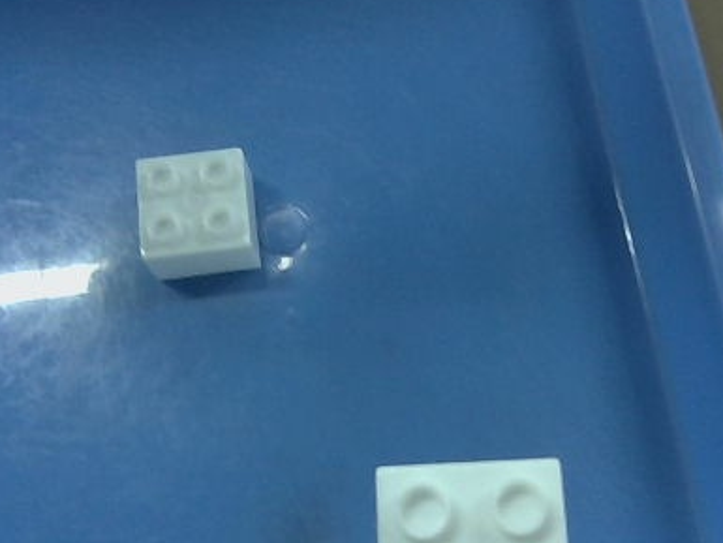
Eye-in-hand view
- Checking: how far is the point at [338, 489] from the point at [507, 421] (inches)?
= 2.1
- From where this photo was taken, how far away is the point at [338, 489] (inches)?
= 9.7
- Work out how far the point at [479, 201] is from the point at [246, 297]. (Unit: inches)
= 3.1
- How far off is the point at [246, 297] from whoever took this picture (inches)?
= 10.5
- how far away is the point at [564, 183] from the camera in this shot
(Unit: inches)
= 10.8
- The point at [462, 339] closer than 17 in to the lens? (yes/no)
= Yes.
